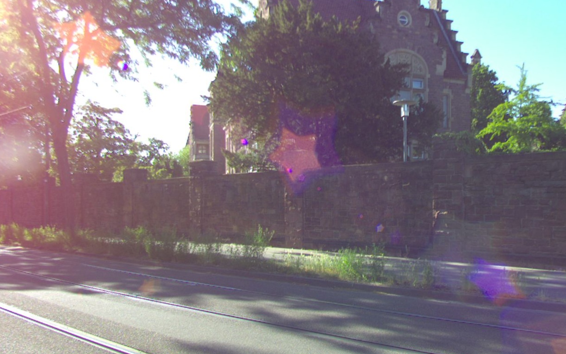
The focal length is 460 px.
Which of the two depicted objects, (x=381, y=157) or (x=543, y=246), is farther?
(x=381, y=157)

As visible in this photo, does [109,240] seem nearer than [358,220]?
No

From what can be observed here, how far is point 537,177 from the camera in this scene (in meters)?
8.83

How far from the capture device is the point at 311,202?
1311 cm

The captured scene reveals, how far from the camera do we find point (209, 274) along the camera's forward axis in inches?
404

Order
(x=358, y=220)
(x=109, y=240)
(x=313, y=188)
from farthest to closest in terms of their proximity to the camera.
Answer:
(x=109, y=240), (x=313, y=188), (x=358, y=220)

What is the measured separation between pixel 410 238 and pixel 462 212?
147 centimetres

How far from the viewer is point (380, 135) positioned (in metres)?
19.0

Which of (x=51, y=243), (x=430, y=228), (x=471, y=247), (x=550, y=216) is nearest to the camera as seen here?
(x=550, y=216)

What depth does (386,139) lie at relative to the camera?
1910 cm

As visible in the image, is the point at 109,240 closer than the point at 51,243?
Yes

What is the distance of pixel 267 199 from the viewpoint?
14.3m

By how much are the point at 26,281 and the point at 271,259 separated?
5158 millimetres

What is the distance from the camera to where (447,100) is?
36557 millimetres

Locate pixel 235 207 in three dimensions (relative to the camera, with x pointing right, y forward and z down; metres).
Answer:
(-1.51, 15.46, 0.99)

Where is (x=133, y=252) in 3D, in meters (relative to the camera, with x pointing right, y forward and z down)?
(-4.02, 13.11, 2.02)

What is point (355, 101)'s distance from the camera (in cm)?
1747

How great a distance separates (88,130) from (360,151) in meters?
33.2

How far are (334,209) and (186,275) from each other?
4.31m

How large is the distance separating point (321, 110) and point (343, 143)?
2.43 m

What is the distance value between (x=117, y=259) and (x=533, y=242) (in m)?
10.4

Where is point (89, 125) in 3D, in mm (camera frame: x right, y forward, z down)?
(-17635, 45103, -4545)

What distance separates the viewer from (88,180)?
77.8 feet
